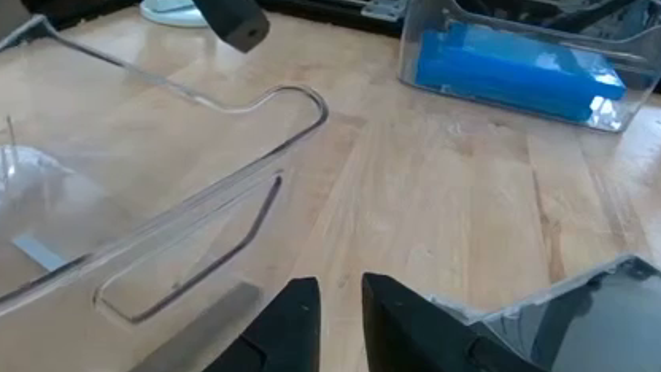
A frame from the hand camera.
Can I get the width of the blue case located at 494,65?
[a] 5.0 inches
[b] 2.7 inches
b
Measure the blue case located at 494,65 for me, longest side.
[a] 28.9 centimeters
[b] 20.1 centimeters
b
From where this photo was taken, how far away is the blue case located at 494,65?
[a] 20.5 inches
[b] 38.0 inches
a
